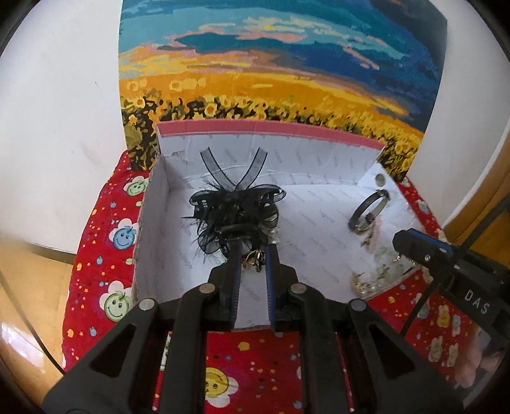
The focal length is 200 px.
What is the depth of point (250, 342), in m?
0.125
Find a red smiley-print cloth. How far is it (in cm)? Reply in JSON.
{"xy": [254, 370], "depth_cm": 10.9}
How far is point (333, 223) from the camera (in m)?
0.216
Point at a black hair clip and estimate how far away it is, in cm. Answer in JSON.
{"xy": [229, 213], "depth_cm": 15.1}
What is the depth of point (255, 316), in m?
0.139
